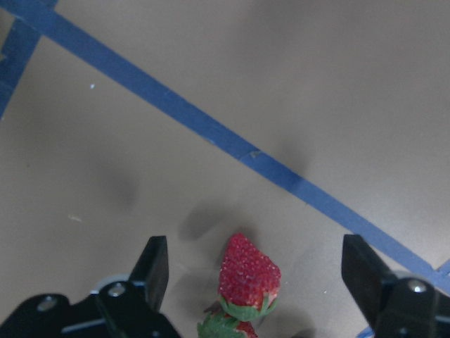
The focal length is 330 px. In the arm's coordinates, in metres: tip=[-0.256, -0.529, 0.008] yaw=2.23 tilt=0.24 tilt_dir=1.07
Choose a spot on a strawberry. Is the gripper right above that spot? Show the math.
Strawberry: at (249, 277)
Going straight down, the gripper lands at: (254, 248)
Error right in the picture ≈ -0.005 m
Error up in the picture ≈ -0.006 m
Picture right, in the arm's axes = (cos(yaw), sin(yaw)) = (cos(2.23), sin(2.23)) = (-0.612, 0.790)
Picture up, in the arm's axes = (-sin(yaw), cos(yaw)) = (-0.790, -0.612)
Move = error right × picture right + error up × picture up = -0.005 × (-0.612, 0.790) + (-0.006) × (-0.790, -0.612) = (0.008, 0.000) m
Goal = tip + move = (-0.256, -0.529) + (0.008, 0.000) = (-0.248, -0.529) m
Length of the move = √(0.008² + 0.000²) = 0.008 m
Lined up (within 0.02 m)? 0.008 < 0.02, so yes
